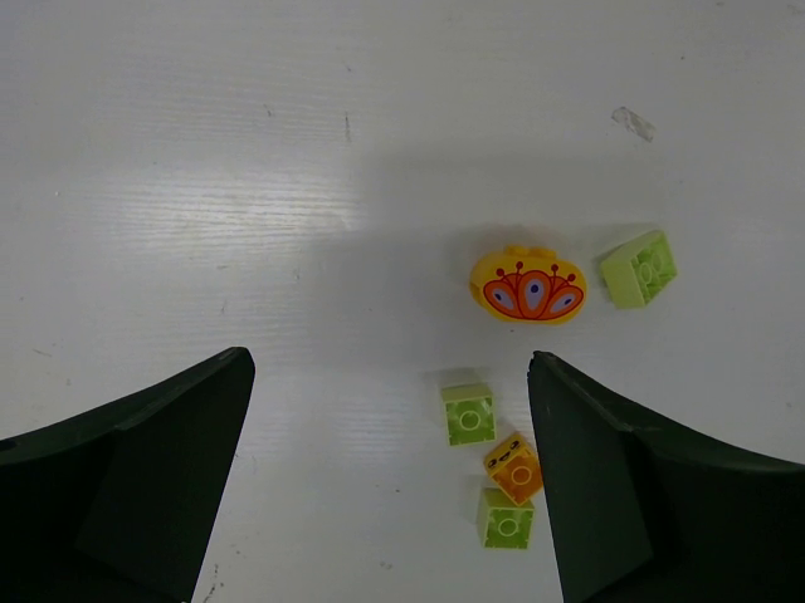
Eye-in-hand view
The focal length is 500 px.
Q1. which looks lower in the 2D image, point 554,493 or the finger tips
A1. Point 554,493

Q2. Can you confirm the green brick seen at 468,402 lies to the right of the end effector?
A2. Yep

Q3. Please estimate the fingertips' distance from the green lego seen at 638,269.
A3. 20.6 cm

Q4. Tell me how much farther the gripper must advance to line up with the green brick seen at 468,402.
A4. 6.7 cm

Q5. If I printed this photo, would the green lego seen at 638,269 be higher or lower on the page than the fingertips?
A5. Higher

